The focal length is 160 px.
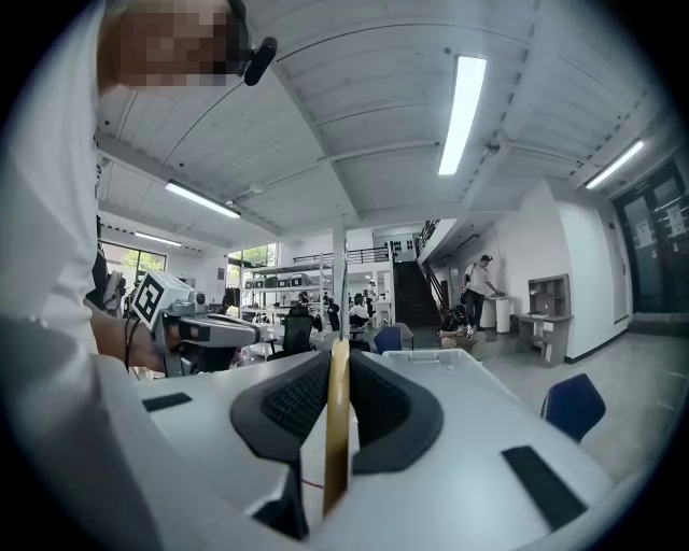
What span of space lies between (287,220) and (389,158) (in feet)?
7.846

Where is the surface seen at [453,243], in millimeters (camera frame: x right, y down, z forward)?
(3560, -909, 4688)

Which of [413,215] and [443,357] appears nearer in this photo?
[443,357]

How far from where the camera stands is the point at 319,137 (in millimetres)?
1370

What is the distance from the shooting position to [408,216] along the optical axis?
2912mm

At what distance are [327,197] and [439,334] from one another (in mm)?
3017

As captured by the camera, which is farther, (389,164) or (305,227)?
(305,227)

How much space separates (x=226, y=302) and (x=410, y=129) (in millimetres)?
6964

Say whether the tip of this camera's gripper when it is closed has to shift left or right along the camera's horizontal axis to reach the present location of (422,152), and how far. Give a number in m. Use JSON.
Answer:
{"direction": "right", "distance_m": 0.952}

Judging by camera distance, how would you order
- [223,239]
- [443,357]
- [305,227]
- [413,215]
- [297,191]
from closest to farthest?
1. [443,357]
2. [297,191]
3. [413,215]
4. [305,227]
5. [223,239]

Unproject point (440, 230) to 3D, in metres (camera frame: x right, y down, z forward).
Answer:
(2.569, -1.092, 3.910)

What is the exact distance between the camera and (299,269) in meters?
3.192

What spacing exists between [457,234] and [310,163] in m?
4.322

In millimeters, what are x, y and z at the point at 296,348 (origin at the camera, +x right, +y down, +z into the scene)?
(-750, 1188, 2309)

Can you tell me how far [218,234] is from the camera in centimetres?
357.7

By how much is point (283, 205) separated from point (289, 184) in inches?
24.25

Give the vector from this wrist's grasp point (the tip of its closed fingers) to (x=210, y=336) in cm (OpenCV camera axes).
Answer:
(-16.3, 2.9, 5.5)

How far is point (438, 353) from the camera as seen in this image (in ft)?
2.460

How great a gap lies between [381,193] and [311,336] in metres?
2.592

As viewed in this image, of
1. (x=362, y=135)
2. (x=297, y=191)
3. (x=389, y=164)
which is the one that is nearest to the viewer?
(x=362, y=135)

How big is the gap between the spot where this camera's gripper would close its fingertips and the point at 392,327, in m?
2.242

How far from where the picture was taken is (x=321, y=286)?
8.525 ft

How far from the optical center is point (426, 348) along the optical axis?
2.613m

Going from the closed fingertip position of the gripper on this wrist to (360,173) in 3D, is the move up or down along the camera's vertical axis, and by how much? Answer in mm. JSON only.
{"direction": "up", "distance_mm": 1419}

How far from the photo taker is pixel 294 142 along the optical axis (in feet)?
4.823

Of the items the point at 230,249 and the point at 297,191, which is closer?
the point at 297,191

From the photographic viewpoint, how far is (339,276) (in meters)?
3.119
